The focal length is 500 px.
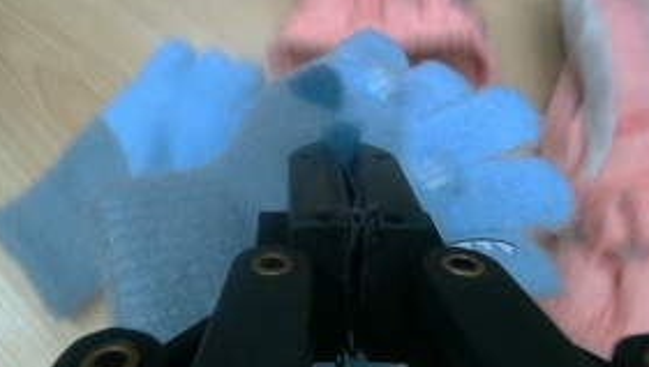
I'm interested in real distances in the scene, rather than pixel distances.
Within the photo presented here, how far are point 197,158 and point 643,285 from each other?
174 millimetres

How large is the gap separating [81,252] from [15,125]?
78 millimetres

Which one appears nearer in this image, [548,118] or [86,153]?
[86,153]

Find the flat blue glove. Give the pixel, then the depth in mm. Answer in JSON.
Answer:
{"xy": [135, 132], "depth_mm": 217}

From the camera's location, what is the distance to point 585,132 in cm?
21.1

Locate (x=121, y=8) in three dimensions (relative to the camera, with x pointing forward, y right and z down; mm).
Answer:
(257, -108, -94)

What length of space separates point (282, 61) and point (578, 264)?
141 millimetres

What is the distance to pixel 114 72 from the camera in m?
0.240

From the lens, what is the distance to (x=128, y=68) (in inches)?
9.53

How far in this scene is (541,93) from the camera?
0.259 metres

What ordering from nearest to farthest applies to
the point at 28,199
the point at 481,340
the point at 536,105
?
the point at 481,340, the point at 28,199, the point at 536,105

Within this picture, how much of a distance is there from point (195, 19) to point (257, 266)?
0.720ft

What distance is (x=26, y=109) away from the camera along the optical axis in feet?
0.744

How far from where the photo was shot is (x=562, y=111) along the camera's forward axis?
0.741 ft

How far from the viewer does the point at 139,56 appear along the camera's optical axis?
245 millimetres

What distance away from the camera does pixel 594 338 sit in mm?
177

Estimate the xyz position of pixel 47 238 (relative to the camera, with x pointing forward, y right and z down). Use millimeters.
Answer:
(196, -112, 23)

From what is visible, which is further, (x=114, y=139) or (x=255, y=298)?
(x=114, y=139)
